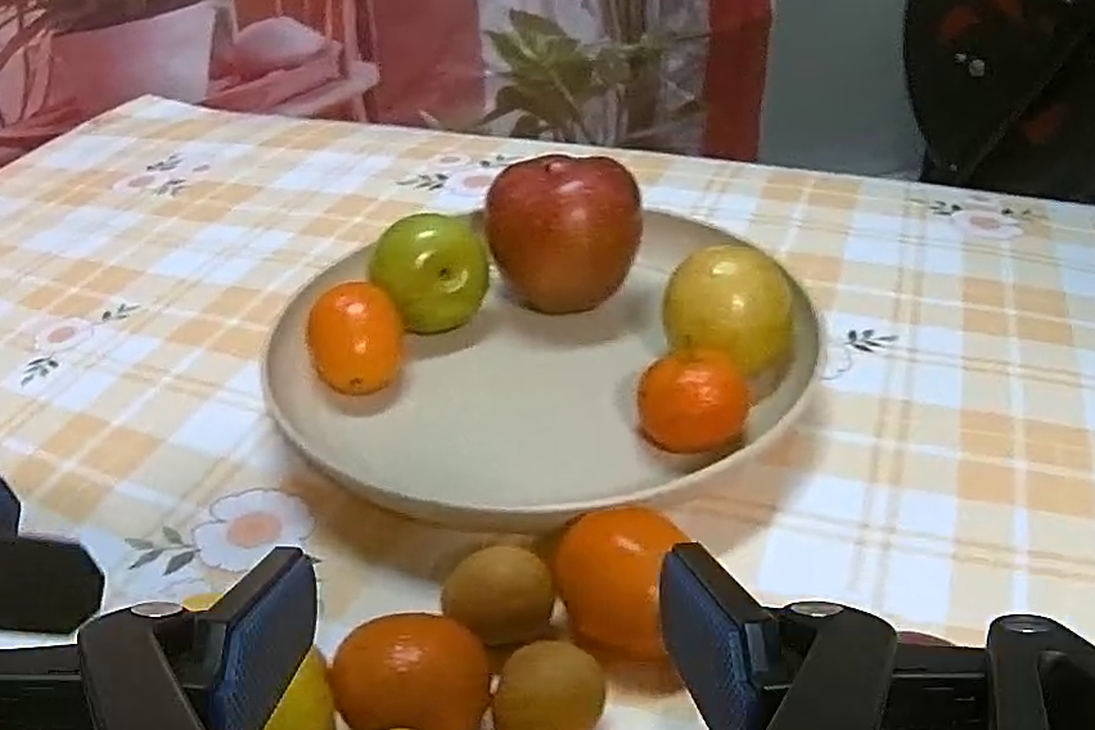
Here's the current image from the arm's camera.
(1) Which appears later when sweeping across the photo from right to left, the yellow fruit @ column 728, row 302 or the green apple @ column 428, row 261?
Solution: the green apple
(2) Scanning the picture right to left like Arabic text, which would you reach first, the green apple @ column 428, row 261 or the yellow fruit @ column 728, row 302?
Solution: the yellow fruit
